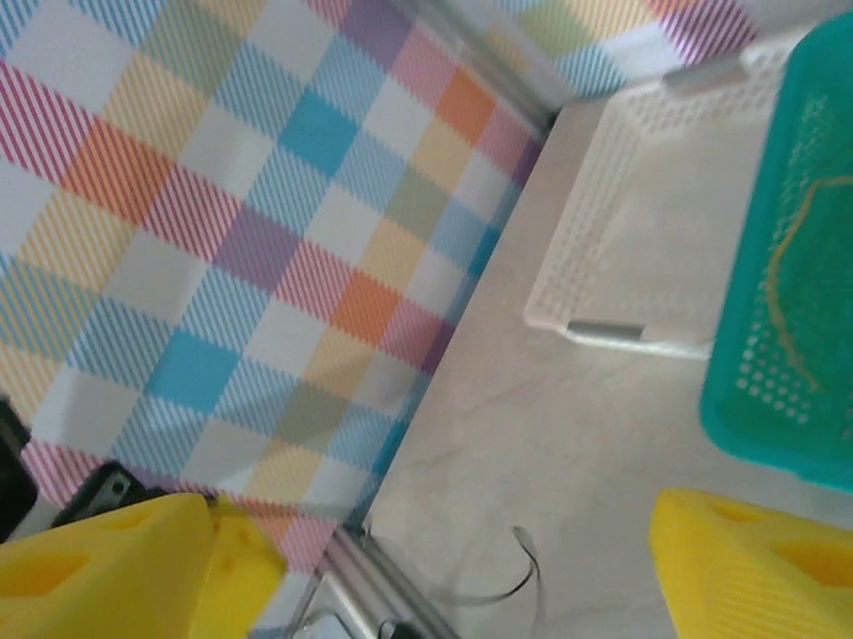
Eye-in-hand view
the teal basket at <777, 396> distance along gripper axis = 23.5 cm
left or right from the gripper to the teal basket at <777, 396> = right
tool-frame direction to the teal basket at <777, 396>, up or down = down
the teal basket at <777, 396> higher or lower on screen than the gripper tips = higher
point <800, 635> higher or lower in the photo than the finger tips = lower
